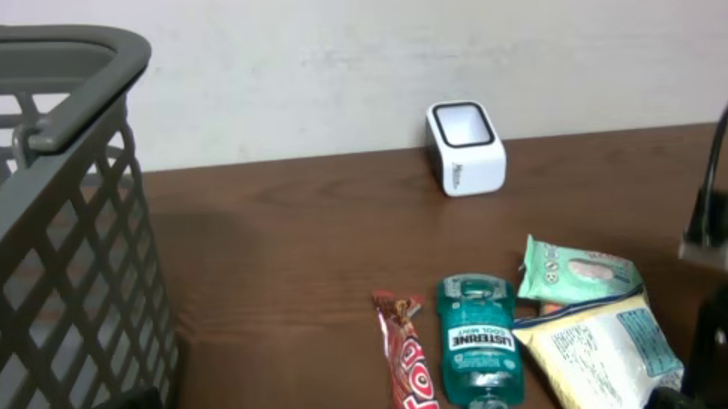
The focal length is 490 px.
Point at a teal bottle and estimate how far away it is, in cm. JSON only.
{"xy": [477, 295], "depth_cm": 46.2}
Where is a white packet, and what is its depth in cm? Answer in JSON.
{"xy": [596, 345], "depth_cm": 39.3}
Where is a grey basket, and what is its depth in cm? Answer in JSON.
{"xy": [44, 126], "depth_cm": 20.5}
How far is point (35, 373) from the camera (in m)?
0.20
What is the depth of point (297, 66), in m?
0.66
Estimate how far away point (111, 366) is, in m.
0.27
